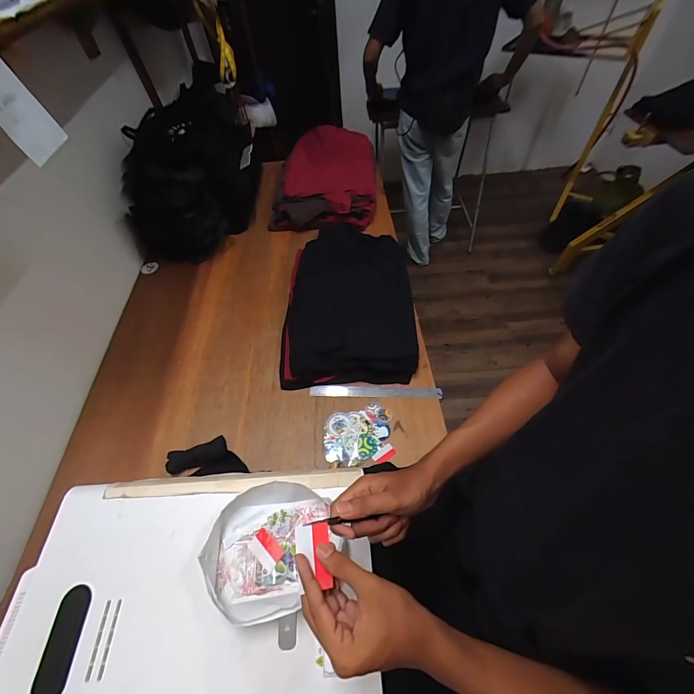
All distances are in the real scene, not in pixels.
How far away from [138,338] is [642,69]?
2.86 metres

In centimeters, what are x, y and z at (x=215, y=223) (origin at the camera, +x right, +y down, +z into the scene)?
(-42.8, -40.3, 106.2)

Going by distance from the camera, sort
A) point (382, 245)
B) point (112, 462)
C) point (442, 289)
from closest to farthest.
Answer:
point (112, 462) → point (382, 245) → point (442, 289)

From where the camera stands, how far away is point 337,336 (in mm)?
851

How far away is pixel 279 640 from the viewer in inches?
17.07

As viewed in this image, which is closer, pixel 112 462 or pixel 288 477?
pixel 288 477

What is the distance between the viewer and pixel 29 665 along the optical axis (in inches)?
16.76

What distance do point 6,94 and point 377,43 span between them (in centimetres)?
153.4

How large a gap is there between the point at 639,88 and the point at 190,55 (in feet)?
8.11

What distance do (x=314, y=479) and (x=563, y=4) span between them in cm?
284.8

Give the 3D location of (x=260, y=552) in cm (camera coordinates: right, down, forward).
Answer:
(-12.7, 30.2, 47.9)

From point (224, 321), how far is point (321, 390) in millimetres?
368

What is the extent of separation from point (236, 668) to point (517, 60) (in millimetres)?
2254

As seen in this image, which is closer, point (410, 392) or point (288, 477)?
point (288, 477)

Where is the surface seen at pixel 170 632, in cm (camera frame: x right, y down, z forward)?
(-24.0, 39.0, 44.4)

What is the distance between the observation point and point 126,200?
1.07 metres

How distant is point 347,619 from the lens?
1.071 feet

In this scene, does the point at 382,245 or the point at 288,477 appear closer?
the point at 288,477

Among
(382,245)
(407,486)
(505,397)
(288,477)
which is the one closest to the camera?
(407,486)

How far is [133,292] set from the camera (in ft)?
3.48

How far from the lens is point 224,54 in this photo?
1.10 metres

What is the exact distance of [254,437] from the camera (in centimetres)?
76.4

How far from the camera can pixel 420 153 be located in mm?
1663
